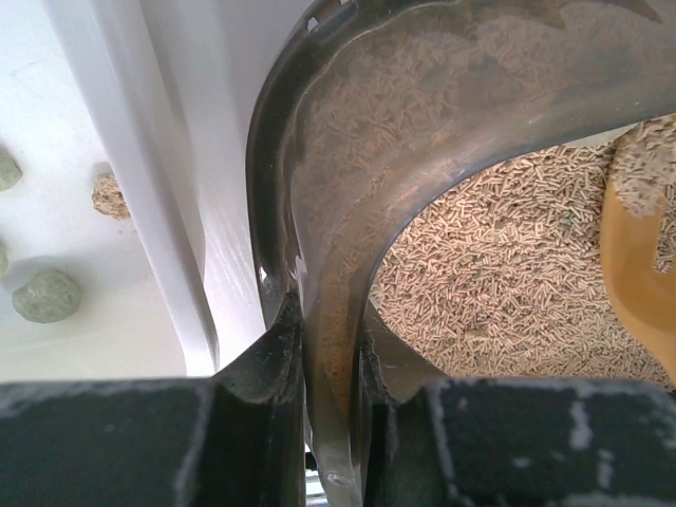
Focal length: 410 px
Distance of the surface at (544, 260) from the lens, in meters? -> It's 0.211 meters away.
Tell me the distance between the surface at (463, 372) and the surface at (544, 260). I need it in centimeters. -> Approximately 8.0 centimeters.
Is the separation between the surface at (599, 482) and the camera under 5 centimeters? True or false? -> true
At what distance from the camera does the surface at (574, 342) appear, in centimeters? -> Around 23.7 centimeters.
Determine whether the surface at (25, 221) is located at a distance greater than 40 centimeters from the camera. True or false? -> false
